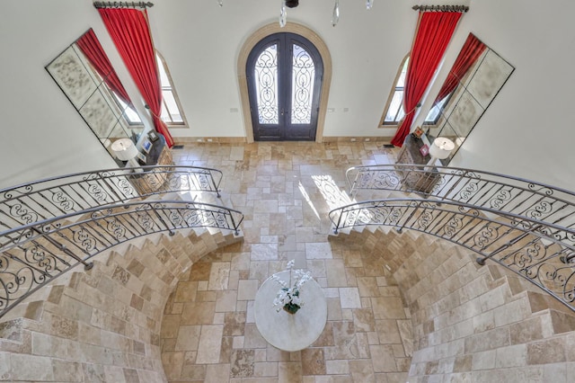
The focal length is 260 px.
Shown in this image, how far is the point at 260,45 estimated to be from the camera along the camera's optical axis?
4945 mm

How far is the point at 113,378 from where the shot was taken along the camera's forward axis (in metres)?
2.64

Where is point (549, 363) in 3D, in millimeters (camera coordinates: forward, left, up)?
(2000, -1979, -1300)

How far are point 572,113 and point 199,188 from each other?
5.53 meters

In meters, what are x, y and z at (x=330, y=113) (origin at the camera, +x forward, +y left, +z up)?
(6.05, -0.98, 1.78)

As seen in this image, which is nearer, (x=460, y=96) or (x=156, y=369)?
(x=156, y=369)

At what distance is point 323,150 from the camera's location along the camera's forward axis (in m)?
6.50

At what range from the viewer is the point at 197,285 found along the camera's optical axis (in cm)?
430

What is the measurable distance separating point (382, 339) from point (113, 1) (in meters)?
6.59

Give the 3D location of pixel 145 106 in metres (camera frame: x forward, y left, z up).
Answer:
(5.57, 2.98, 1.79)

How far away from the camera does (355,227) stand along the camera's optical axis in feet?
14.9

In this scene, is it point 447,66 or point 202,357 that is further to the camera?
point 447,66

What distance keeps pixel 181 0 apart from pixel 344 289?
5316 millimetres

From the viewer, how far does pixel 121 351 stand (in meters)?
2.99

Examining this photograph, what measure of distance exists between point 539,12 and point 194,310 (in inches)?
238

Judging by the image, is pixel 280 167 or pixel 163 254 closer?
pixel 163 254

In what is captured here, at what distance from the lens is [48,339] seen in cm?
220

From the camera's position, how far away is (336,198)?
547cm

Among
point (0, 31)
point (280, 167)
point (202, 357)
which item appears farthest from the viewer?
point (280, 167)

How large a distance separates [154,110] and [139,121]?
1.29 ft

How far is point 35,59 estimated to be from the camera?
10.5 ft

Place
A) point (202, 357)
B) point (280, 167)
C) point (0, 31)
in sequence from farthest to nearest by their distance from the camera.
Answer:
point (280, 167) > point (202, 357) > point (0, 31)

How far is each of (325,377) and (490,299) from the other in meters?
2.24
